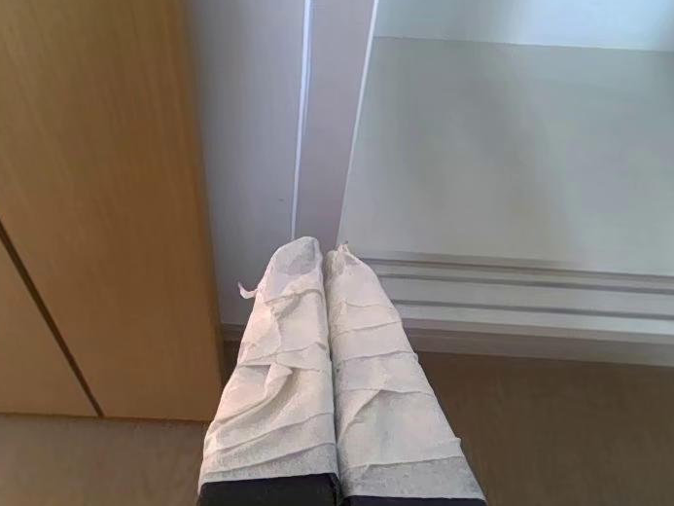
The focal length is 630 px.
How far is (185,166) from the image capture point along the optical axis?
41.0 centimetres

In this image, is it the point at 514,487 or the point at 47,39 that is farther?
the point at 514,487

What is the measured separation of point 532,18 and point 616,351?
1.961 ft

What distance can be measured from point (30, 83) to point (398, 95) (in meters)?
0.800

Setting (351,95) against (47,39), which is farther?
(351,95)

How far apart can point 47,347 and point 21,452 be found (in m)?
0.222

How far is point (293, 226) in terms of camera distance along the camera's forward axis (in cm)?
65.1

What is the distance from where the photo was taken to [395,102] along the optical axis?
1.075 meters

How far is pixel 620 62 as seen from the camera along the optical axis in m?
1.204

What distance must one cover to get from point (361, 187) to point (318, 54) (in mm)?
454

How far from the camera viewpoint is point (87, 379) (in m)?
0.659

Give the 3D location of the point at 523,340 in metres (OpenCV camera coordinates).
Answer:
(0.242, 0.116, 0.875)

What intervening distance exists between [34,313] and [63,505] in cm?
29.4

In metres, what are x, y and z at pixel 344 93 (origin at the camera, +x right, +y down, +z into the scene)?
(0.004, -0.129, 0.535)

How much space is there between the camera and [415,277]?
87.4cm

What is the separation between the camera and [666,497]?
813mm

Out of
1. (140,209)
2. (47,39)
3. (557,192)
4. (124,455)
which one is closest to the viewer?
(47,39)

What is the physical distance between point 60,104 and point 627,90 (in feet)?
3.408

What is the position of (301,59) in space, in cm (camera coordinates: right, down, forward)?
(-2.9, -14.5, 49.1)

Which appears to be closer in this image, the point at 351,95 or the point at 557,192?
the point at 351,95

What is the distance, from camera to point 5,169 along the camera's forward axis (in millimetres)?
403

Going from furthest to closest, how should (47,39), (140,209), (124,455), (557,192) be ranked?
(557,192), (124,455), (140,209), (47,39)

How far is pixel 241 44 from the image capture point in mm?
473
